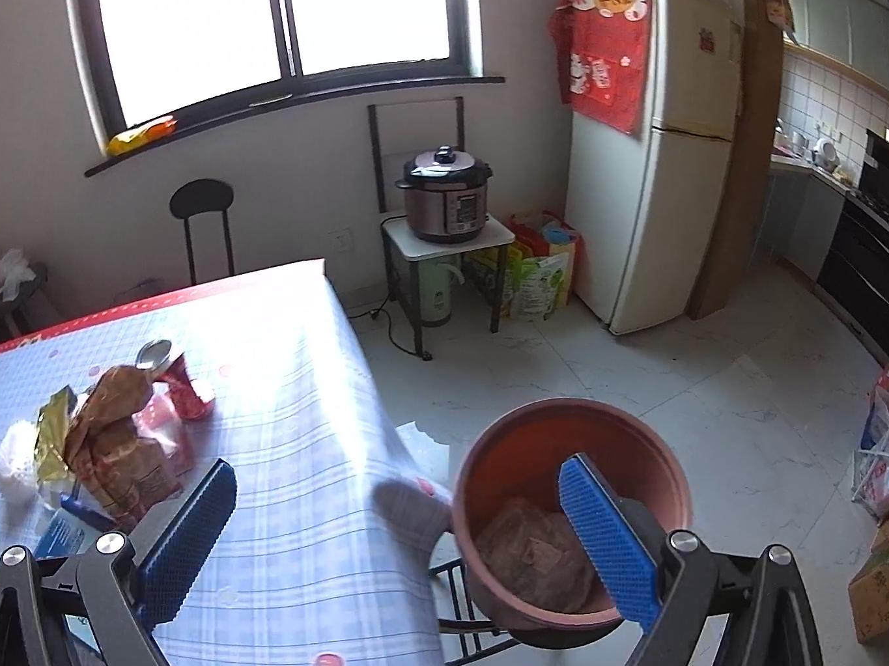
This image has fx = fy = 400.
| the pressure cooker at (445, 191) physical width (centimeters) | 28.2 |
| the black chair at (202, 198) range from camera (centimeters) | 109.3 |
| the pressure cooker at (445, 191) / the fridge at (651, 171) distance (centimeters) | 68.2 |
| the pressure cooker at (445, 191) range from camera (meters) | 1.111 |
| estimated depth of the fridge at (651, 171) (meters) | 0.997 |
